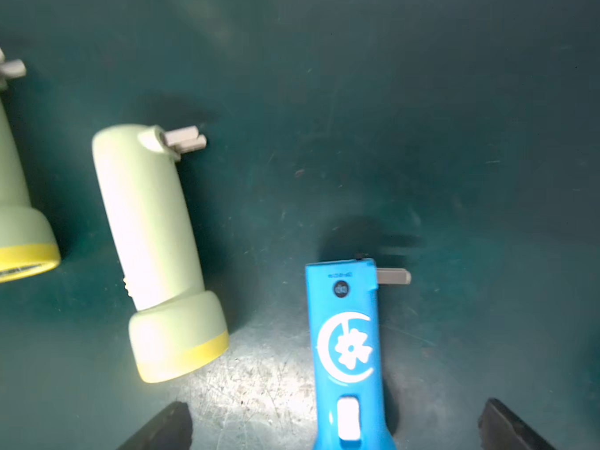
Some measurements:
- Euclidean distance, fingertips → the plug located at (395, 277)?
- 8.8 cm
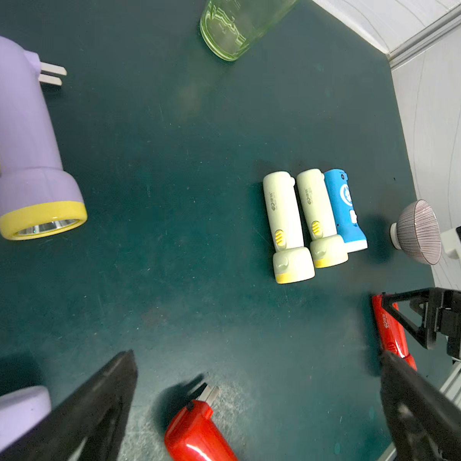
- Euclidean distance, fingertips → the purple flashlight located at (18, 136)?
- 19.2 cm
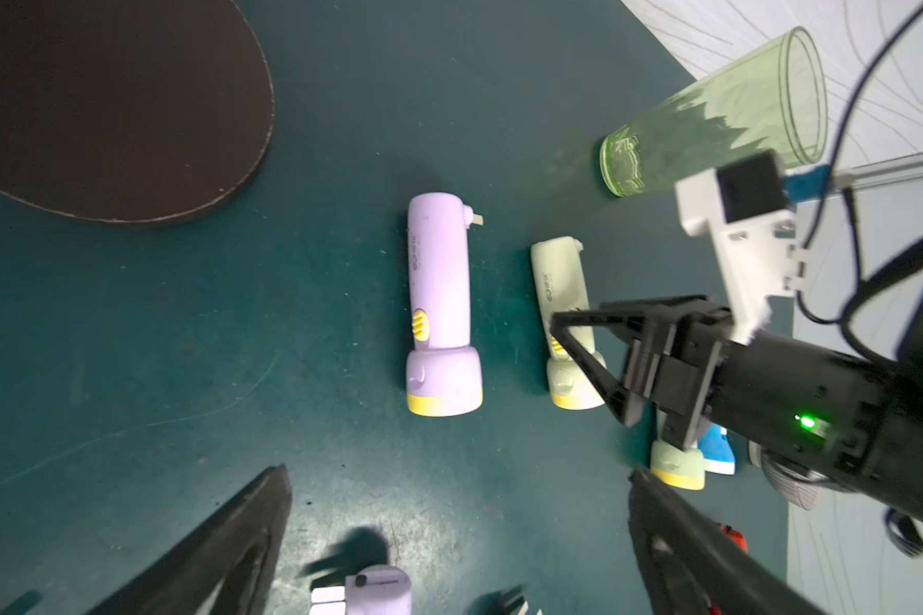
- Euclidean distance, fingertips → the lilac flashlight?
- 11.6 cm
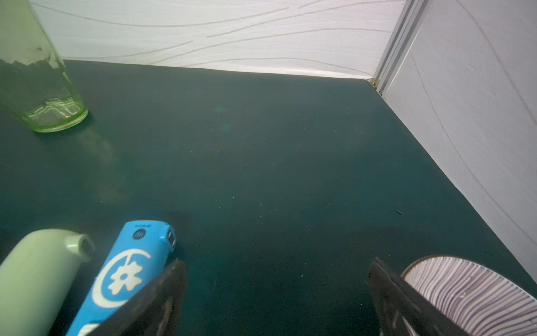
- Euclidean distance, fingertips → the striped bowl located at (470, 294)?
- 13.4 cm
